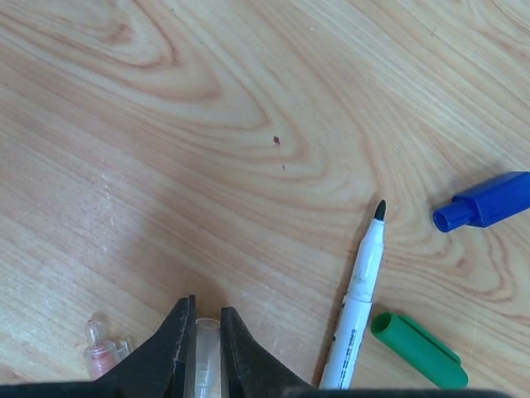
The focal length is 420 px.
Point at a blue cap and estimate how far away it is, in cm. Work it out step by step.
Pixel: (487, 202)
Opposite edges: (478, 185), (494, 222)
Apparent size = √((494 - 478)² + (222 - 185)²) = 40 px
Physical size ≈ 1.4 cm
Distance = focal length × physical size / apparent size = 420 × 1.4 / 40 = 14.7 cm
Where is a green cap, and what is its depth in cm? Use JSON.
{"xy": [418, 349], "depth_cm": 15.4}
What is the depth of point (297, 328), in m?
0.157
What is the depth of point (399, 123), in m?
0.147
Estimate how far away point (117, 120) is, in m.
0.138
